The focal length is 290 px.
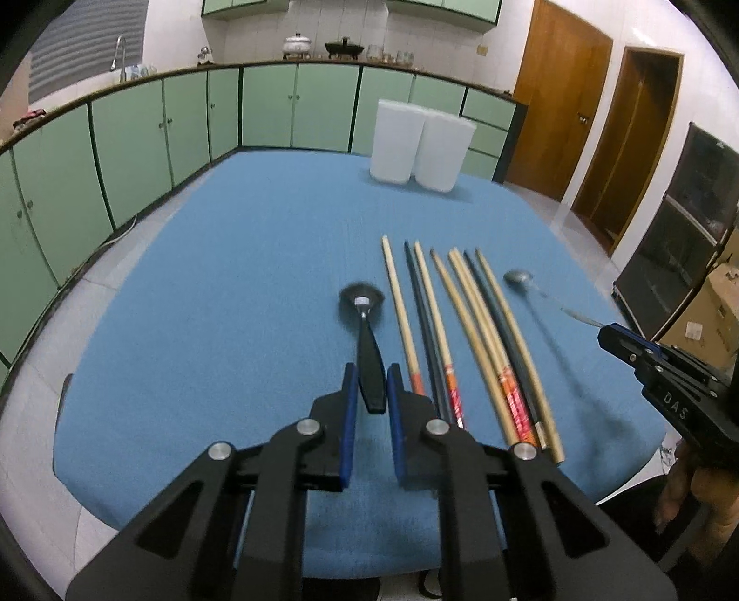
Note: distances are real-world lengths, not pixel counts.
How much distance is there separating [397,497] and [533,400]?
11.9 centimetres

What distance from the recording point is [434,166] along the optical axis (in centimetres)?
40.7

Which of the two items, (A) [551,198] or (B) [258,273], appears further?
(A) [551,198]

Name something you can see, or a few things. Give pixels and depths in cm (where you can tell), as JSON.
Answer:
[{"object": "blue tablecloth", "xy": [231, 301], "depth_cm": 20.9}, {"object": "dark-handled spoon", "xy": [366, 325]}]

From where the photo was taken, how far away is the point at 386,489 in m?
0.13

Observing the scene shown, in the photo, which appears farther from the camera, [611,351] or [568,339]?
[568,339]

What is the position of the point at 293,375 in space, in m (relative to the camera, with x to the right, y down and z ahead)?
(-0.049, 0.047, 0.174)

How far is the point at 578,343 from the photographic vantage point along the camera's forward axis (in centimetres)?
23.4

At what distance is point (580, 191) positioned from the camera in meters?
2.14

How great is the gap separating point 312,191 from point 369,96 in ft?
5.93

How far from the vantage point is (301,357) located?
0.18 meters

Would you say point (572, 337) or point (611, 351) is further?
point (572, 337)

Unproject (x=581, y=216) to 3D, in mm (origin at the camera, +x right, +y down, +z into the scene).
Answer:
(2151, -868, 2235)

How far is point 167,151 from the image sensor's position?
3.827 feet

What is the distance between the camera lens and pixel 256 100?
1.69 meters

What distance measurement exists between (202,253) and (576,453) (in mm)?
371

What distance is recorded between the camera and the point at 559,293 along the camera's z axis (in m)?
0.29

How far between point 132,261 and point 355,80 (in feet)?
5.78
